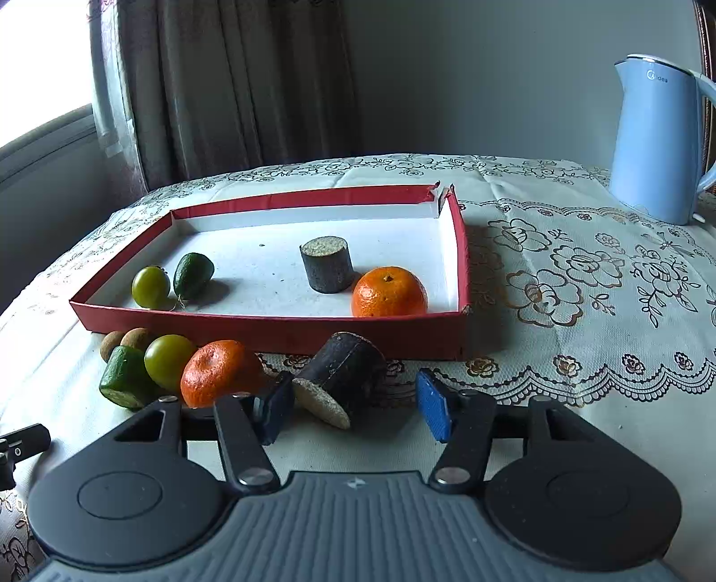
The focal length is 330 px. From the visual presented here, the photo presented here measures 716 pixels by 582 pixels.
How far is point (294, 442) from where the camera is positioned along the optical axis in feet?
0.481

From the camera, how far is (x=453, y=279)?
0.722 feet

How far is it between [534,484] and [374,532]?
0.031 metres

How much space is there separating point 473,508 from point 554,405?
4.8 cm

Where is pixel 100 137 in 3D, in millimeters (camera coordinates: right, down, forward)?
(-655, -414, 601)

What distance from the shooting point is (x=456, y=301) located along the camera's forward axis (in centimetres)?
19.9

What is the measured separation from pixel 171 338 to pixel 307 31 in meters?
1.161

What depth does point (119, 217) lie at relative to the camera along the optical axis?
1.705 feet

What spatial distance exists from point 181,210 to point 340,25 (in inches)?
43.52

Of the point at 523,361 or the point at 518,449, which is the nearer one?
the point at 518,449

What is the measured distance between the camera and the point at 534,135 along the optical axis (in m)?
0.846

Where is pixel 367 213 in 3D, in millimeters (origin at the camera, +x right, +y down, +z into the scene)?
(13, -82, 321)

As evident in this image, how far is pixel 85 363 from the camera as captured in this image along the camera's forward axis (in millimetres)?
200

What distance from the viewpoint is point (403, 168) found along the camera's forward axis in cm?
48.2

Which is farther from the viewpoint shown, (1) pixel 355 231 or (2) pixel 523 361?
(1) pixel 355 231

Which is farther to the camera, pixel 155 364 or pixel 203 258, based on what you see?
pixel 203 258

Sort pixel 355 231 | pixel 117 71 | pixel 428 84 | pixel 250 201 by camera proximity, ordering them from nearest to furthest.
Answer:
pixel 355 231
pixel 250 201
pixel 117 71
pixel 428 84

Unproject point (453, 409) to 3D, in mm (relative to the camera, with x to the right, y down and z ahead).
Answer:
(29, 32, 90)

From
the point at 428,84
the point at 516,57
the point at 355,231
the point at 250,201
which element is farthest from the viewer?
the point at 428,84

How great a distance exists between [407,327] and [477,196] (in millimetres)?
273

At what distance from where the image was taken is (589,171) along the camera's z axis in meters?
0.451

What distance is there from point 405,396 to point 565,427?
99 millimetres

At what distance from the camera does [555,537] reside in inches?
1.37
